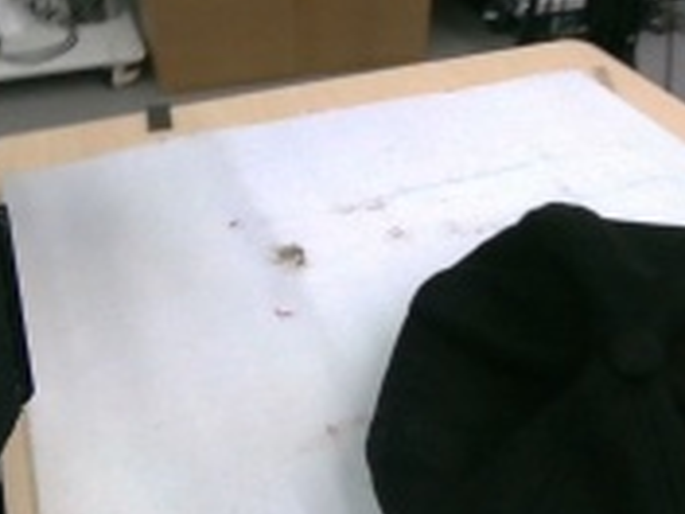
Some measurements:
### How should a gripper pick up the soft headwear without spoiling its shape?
Pinch the fabric gently, without crushing it

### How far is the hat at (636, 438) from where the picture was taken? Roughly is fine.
30 centimeters.

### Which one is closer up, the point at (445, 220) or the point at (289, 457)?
Going with the point at (289, 457).

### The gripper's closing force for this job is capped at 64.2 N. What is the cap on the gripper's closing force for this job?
The closing force is capped at 64.2 N.

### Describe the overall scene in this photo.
A light wooden-edged table is covered with a large white sheet that has some small stains on it. A black cap rests on the right side, and a dark shape pokes in at the left edge. Behind the table are a brown box-like object and some blurry equipment.

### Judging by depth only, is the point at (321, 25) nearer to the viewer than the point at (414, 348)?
no

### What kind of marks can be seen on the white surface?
Small brown and reddish spots

